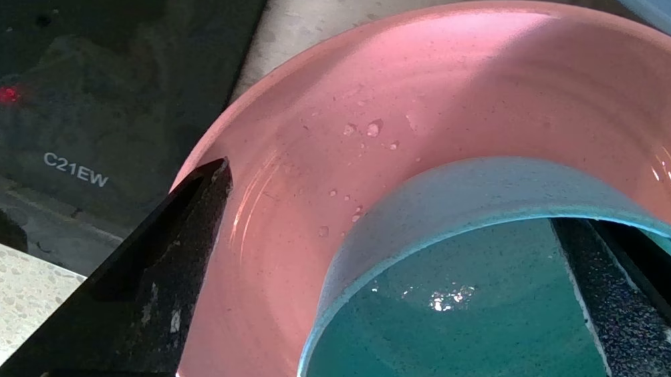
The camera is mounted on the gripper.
Question: What's the straight distance from the salmon-pink plate near (454, 86) over to the point at (68, 109)? Answer in a sentence.
Answer: My estimate is 140 mm.

Question: For this image, determine the depth of the salmon-pink plate near (454, 86). Answer in a sentence.
Answer: It's roughly 145 mm from the lens.

Question: What distance separates the point at (476, 99) from the camera? Answer in a sentence.
Answer: Its depth is about 147 mm.

Question: Which is further off, the point at (496, 73) or the point at (68, 109)? Answer in a sentence.
Answer: I'd go with the point at (68, 109).

Question: So how far away from us is the point at (119, 59) in this picture? Answer in a sentence.
Answer: I'd say 157 mm.

Question: I want to know how far the point at (29, 118) is from the camera. Tell me briefly.
Answer: 166 mm.

Question: the depth at the point at (89, 110)? Tell me briefly.
Answer: Close to 164 mm.

